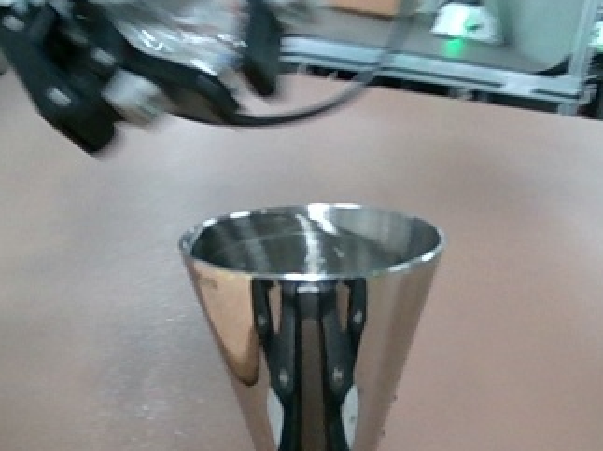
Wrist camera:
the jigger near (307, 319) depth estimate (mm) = 109
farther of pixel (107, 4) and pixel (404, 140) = pixel (404, 140)
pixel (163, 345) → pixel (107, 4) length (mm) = 186
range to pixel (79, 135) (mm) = 311
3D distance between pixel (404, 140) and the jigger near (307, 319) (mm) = 832
